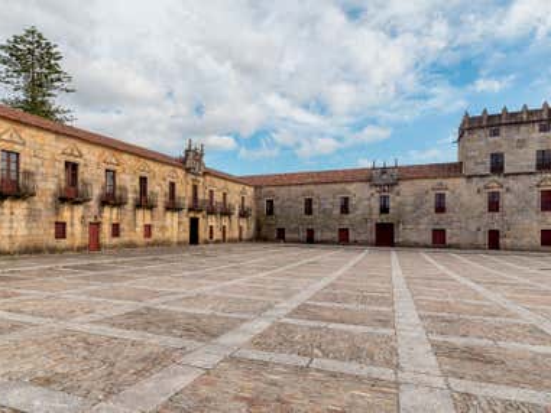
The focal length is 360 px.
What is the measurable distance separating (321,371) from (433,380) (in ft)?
3.39

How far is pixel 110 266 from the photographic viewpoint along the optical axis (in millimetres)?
12101

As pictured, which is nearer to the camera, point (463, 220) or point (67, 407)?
point (67, 407)

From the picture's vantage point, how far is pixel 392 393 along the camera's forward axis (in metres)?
3.45

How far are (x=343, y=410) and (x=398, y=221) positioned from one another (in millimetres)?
31702

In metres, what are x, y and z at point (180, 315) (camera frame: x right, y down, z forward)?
(-1.59, 1.80, 5.72)

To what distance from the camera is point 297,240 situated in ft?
117

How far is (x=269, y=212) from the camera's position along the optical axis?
123 ft

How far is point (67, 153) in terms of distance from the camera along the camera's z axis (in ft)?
52.7

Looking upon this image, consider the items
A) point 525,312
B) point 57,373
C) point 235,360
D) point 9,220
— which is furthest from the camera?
point 9,220

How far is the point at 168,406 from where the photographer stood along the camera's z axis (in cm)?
276

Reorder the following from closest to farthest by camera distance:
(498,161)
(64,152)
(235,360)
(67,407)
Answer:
1. (67,407)
2. (235,360)
3. (64,152)
4. (498,161)

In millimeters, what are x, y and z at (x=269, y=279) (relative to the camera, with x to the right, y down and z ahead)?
(-257, 2110, 10528)

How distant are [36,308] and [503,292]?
10.6 metres

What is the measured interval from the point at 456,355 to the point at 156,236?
68.1 ft

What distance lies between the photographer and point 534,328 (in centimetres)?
641

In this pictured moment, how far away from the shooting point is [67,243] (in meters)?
15.9

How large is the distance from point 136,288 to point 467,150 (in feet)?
99.3

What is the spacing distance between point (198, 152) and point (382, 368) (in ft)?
82.5

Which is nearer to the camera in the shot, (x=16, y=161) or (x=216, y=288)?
(x=216, y=288)

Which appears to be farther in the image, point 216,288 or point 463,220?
point 463,220

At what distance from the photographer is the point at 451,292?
9694 mm

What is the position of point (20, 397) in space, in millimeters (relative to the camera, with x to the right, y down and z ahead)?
(-2107, 1600, 2631)
